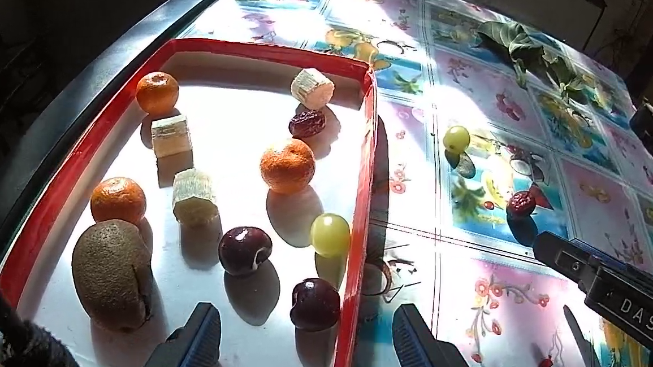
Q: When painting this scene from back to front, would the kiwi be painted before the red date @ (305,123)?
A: no
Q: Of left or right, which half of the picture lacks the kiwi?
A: right
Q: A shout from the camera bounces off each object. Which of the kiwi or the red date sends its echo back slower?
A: the red date
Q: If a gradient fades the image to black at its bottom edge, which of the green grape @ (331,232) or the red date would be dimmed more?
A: the green grape
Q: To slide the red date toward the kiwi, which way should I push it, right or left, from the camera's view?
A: left
